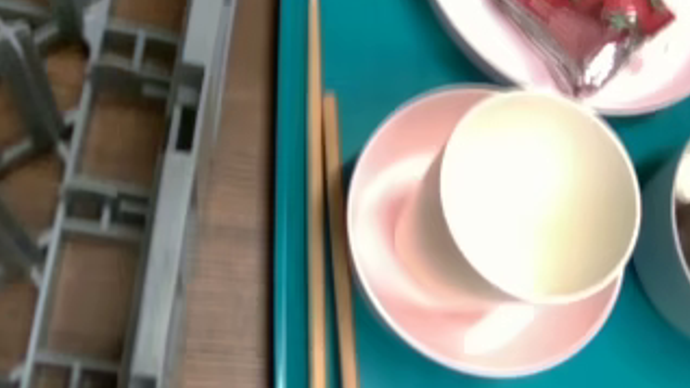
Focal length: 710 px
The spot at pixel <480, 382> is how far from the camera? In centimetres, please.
31 centimetres.
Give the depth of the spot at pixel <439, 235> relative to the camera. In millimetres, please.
246 millimetres.
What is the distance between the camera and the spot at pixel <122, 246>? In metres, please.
0.29 metres.
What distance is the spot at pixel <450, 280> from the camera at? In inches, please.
10 inches.
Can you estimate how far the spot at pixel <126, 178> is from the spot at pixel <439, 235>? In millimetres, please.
139 millimetres.
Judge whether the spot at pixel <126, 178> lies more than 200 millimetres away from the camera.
Yep.
